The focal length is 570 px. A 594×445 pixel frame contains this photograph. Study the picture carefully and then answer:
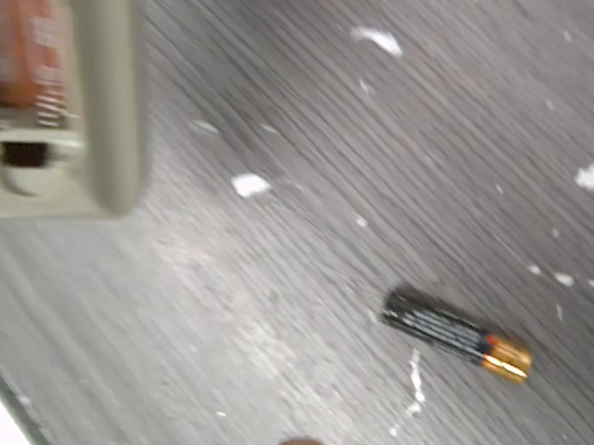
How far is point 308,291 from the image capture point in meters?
0.188

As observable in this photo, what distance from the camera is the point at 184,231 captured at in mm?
199

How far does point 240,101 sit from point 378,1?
55 millimetres

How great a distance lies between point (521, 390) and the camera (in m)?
0.172

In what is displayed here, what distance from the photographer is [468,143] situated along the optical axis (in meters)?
0.173

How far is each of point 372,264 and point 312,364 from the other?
3.6cm

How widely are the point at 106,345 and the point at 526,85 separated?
162mm

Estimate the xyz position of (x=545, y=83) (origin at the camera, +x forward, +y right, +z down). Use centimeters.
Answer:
(16.7, 7.4, -3.9)

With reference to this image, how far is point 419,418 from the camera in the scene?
18.0 centimetres

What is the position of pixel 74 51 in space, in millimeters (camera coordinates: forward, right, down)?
(121, -48, -35)

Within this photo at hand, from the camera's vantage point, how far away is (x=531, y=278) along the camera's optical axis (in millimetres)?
170

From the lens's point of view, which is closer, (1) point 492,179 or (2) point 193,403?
(1) point 492,179

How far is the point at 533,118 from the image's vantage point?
168 mm

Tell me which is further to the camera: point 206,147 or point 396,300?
point 206,147

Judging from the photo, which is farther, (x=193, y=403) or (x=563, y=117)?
(x=193, y=403)

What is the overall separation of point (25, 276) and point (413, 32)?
6.38 inches

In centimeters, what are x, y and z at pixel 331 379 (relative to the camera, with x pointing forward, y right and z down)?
(18.7, 1.1, 4.7)

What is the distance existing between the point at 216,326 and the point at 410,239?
0.070 meters

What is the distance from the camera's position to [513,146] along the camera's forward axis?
17.0 centimetres

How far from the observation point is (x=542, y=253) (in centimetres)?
16.9

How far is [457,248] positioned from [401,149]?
3.3cm
